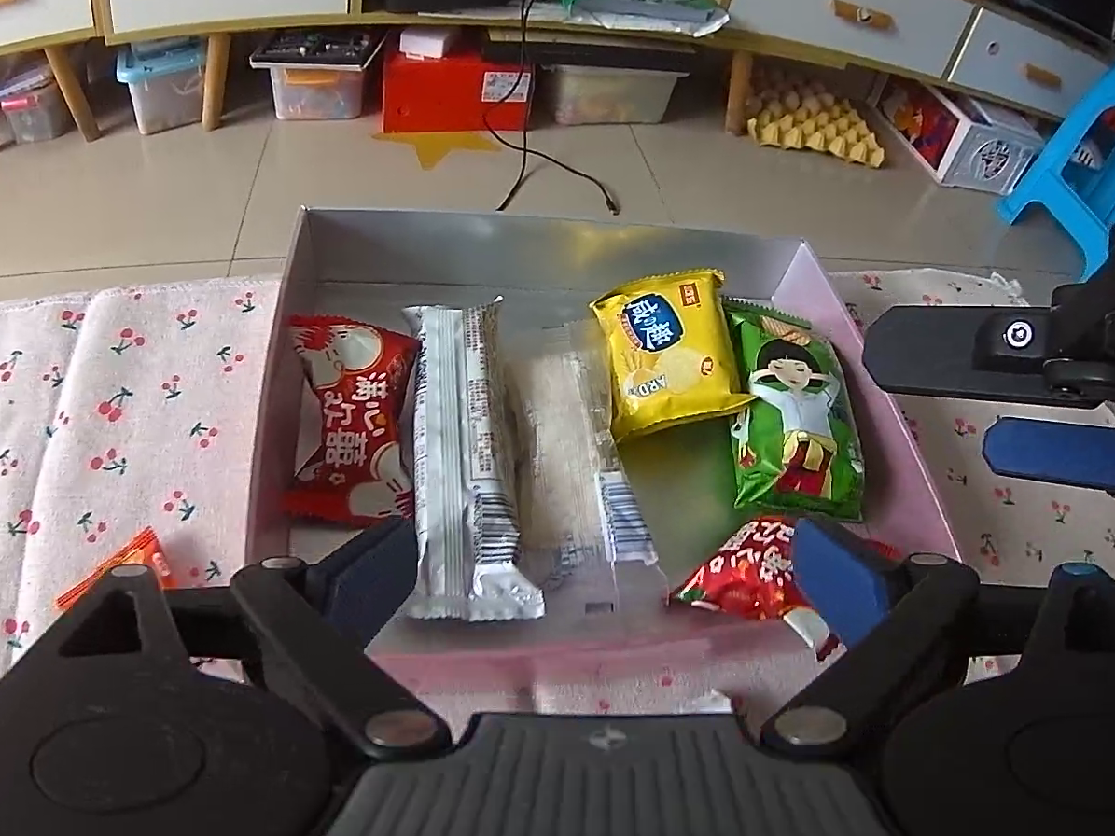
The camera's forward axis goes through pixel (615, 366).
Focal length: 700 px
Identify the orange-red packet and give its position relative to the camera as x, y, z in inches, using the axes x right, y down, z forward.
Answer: (-6.4, 2.6, 8.0)
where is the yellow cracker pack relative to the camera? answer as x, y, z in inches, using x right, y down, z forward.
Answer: (1.1, -0.1, 11.4)
